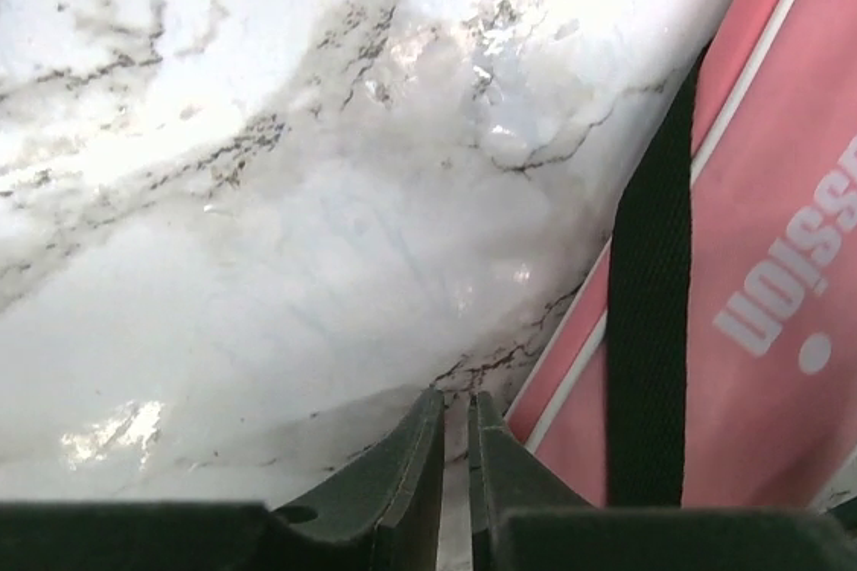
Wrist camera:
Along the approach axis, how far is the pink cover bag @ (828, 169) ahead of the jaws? 0.052 m
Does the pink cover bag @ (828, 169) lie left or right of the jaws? right
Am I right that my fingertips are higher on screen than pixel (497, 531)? yes
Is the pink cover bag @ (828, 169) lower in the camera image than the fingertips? no
